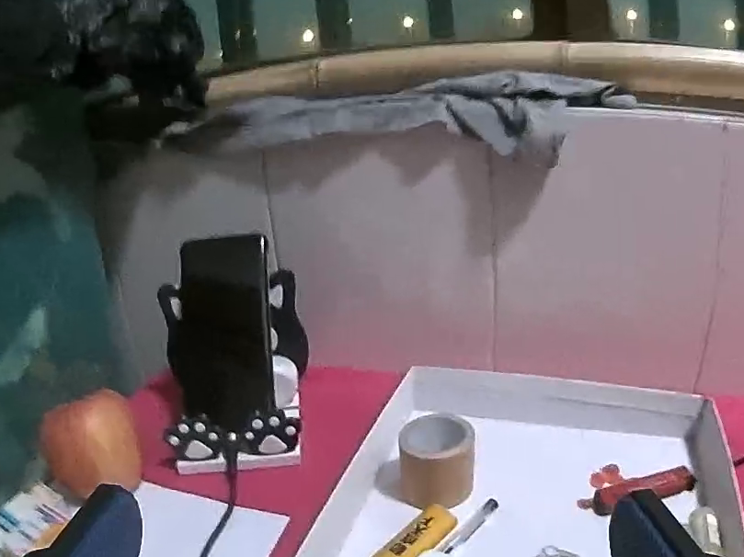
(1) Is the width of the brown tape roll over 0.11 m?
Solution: no
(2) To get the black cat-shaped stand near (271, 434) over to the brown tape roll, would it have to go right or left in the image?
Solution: right
